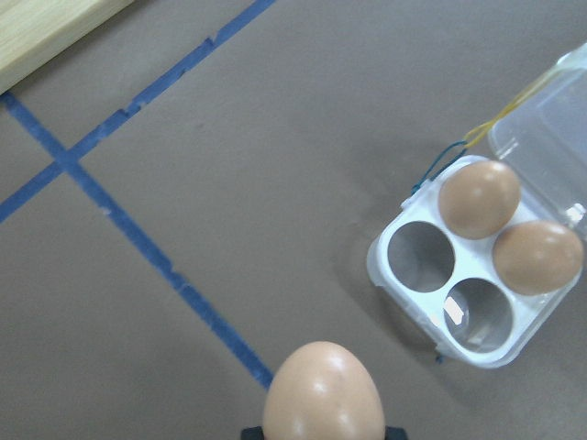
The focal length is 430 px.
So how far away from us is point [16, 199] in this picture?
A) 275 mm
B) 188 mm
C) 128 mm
A)
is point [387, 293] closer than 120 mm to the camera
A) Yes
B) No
B)
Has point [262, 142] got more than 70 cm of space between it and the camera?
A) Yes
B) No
B)
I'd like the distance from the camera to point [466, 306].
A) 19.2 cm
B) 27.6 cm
B)
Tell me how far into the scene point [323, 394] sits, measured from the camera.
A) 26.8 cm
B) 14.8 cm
B)
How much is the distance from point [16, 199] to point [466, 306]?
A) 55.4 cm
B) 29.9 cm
B)
